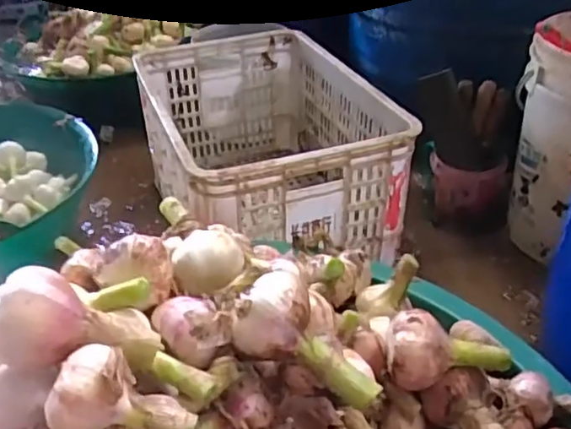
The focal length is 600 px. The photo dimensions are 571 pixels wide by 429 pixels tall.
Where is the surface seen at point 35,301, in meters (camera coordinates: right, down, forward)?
(-0.149, 0.052, 0.348)

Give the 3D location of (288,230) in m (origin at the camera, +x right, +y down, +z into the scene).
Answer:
(0.005, 0.024, 0.914)

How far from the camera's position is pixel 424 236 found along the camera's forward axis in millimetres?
1204

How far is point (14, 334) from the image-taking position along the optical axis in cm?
34.5

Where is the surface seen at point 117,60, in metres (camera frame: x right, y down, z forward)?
(-0.426, -0.391, 1.493)

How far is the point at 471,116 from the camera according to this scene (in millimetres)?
1183

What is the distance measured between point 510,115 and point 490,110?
0.040 meters

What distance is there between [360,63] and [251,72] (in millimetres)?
264

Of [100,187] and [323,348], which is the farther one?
[100,187]

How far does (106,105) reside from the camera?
1516 millimetres

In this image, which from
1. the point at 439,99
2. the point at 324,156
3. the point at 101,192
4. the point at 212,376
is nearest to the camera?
the point at 212,376

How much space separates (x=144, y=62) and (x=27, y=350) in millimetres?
969

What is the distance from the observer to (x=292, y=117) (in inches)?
56.40

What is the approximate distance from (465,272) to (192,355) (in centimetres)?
82.4

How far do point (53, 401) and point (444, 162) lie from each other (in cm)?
100.0

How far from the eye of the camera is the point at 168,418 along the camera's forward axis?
13.68 inches

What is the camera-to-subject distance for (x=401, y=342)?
19.77 inches

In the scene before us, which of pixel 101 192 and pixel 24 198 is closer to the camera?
pixel 24 198

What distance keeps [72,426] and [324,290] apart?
35.2cm

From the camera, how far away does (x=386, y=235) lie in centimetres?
101.6

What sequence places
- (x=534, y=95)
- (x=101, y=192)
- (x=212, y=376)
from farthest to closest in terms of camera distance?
1. (x=101, y=192)
2. (x=534, y=95)
3. (x=212, y=376)

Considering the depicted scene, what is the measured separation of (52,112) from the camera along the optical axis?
131.5cm

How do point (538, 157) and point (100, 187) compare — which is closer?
point (538, 157)
